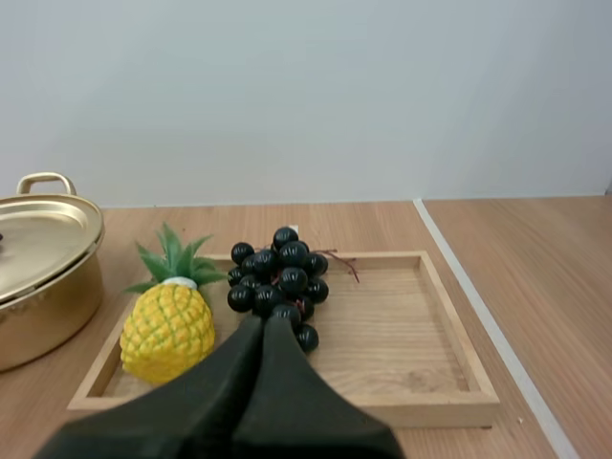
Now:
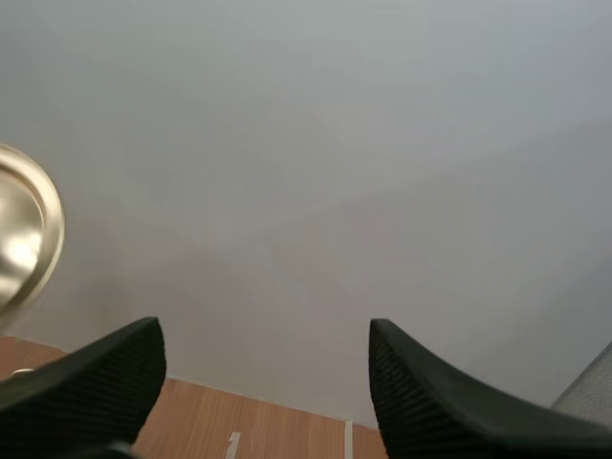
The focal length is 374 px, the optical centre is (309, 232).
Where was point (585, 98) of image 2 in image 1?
out of view
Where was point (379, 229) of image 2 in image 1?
out of view
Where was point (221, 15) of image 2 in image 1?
out of view
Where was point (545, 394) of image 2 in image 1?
out of view
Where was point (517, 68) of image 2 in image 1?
out of view
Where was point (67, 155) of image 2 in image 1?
out of view
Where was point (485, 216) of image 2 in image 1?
out of view
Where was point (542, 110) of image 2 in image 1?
out of view
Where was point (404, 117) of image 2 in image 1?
out of view
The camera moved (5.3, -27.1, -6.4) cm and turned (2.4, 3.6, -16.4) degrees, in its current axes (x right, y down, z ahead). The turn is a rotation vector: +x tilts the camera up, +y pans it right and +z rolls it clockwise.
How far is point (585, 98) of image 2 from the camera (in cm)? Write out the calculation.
In image 1: out of view, so can't triangulate
Depth by eye: about 32.8 cm
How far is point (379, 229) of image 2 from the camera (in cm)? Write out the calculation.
In image 1: out of view, so can't triangulate
Depth by eye: about 40.4 cm
